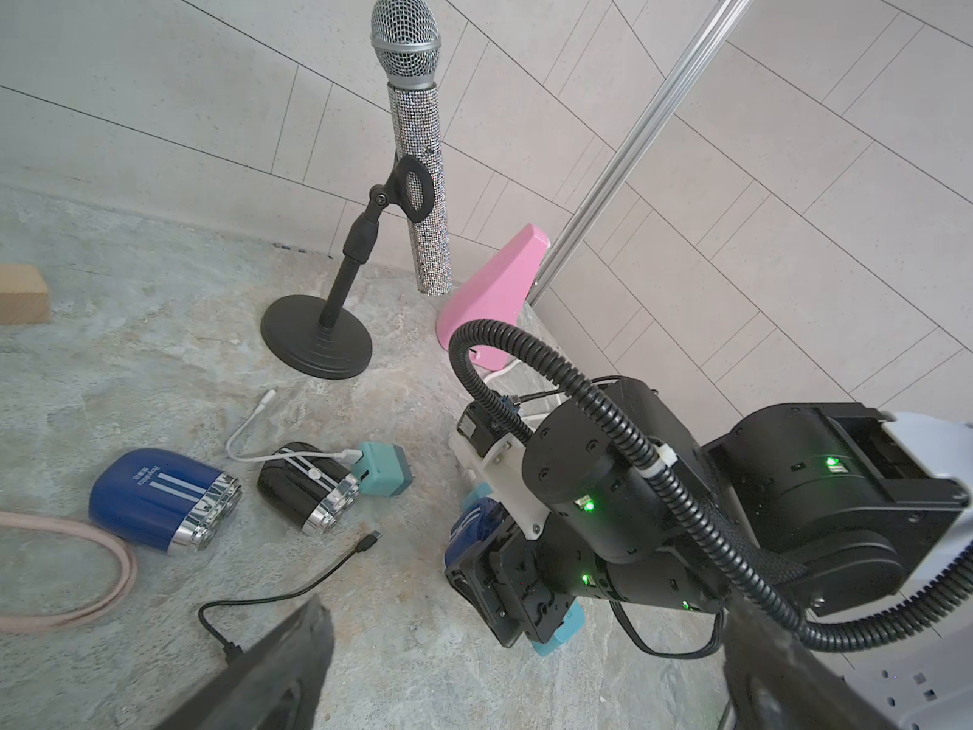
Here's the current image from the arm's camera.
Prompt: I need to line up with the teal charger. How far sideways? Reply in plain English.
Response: Best guess: 0.131 meters left.

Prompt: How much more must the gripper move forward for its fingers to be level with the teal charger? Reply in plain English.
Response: About 0.229 meters.

